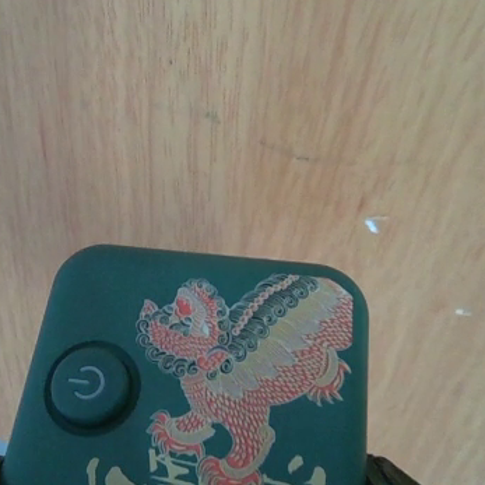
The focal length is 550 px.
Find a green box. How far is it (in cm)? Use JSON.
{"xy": [194, 446], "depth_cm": 7.9}
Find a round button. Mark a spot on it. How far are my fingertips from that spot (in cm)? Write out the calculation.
Where the fingertips would meet: at (179, 481), depth ≈ 9.5 cm
Round button: at (91, 387), depth ≈ 8.3 cm
Forward = object depth − fingertip depth = 8.3 − 9.5 = -1.2 cm
Right of the fingertips ≈ -1.3 cm
Down from the fingertips ≈ -1.9 cm
Straight-line distance = √(forward² + right² + down²) = √((-1.2)² + (-1.3)² + (-1.9)²) = 2.6 cm
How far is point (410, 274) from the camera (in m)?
0.149
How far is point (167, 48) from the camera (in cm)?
14.2
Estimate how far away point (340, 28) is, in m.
0.123
